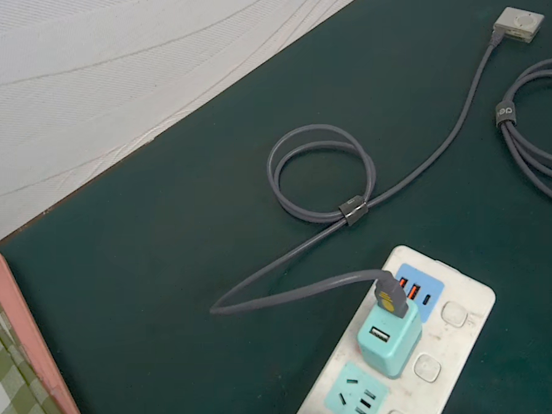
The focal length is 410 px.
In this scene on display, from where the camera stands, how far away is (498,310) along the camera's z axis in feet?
1.042

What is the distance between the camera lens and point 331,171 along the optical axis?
1.382 feet

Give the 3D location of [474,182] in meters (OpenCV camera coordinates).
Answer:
(0.179, -0.020, 0.379)

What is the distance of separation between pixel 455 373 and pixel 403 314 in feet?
0.216

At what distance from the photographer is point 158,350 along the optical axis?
0.363 m

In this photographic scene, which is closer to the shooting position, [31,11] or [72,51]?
[31,11]

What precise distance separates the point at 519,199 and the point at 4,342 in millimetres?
493

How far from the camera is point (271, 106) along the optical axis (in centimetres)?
48.8

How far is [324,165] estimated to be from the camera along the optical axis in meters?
0.427

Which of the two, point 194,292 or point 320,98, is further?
point 320,98

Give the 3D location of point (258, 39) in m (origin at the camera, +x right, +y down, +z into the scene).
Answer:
(-0.023, -0.197, 0.531)

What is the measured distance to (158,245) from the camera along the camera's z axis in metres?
0.423

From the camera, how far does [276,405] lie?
0.317 metres

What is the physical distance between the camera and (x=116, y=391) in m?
0.352

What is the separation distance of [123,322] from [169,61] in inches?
10.89

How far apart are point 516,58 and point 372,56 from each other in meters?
0.148

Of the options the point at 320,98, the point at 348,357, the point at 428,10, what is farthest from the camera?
the point at 428,10

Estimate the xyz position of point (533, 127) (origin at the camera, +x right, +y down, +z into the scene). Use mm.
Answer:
(240, -69, 396)

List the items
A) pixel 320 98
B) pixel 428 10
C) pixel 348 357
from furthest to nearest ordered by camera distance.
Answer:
1. pixel 428 10
2. pixel 320 98
3. pixel 348 357

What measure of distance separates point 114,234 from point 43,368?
0.457 ft

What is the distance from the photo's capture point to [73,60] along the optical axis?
423mm

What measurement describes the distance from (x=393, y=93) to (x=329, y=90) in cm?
7.1

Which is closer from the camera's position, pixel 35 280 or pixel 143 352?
pixel 143 352
